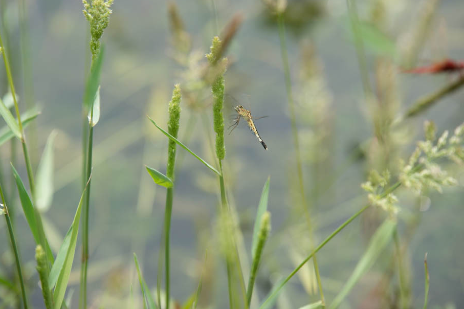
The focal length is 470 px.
**Question:** Which is at less depth: the green plant stem at (296,144) or the curved grass leaf at (27,206)?
**Answer:** The closer one is the curved grass leaf.

**Question:** Hey, how wide's the green plant stem at (296,144)?
**Answer:** Something like 3 millimetres.

